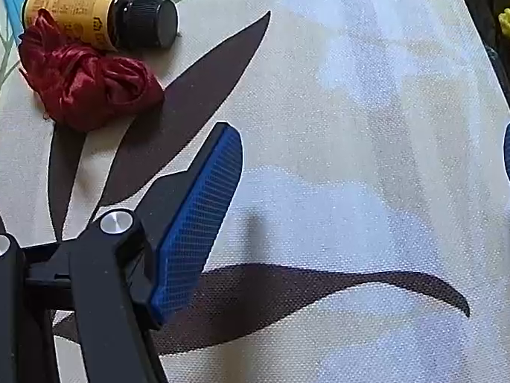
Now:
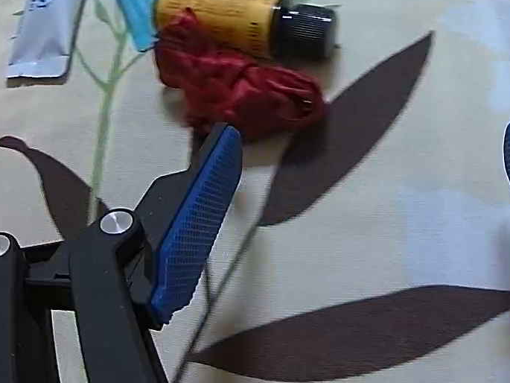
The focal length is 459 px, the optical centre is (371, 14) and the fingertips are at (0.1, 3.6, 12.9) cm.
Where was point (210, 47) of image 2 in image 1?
[61, 44]
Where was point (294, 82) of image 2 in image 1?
[127, 69]
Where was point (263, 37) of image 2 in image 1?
[104, 30]
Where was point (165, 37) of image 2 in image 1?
[27, 38]
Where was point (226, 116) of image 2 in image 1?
[67, 105]
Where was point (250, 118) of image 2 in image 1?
[92, 107]
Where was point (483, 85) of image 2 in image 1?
[315, 62]
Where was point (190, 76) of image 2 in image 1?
[42, 71]
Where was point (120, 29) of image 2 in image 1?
[7, 38]
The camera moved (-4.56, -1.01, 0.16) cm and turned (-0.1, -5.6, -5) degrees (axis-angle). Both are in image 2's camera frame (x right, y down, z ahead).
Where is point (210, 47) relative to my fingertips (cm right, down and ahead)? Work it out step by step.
Match in image 1: (61, 44)
Lens distortion: too large to triangulate
Depth by eye ≈ 14.9 cm
Right of the camera ≈ -5.5 cm
Down from the camera ≈ 1.1 cm
From the fingertips = (right, down, depth) − fingertips = (-5.5, 1.1, 14.9) − (0.1, 3.6, 12.9) = (-5.6, -2.5, 2.0) cm
Between the fingers? no
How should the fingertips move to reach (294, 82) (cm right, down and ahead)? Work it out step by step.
Match in image 1: (127, 69)
Lens distortion: too large to triangulate
Depth by eye ≈ 14.3 cm
Right of the camera = (x − centre x) × depth / focal length = (294 − 371) × 14.3 / 459 = -2.4 cm
Down from the camera = (y − centre y) × depth / focal length = (82 − 14) × 14.3 / 459 = 2.1 cm
From the fingertips = (right, down, depth) − fingertips = (-2.4, 2.1, 14.3) − (0.1, 3.6, 12.9) = (-2.5, -1.5, 1.4) cm
Between the fingers? no
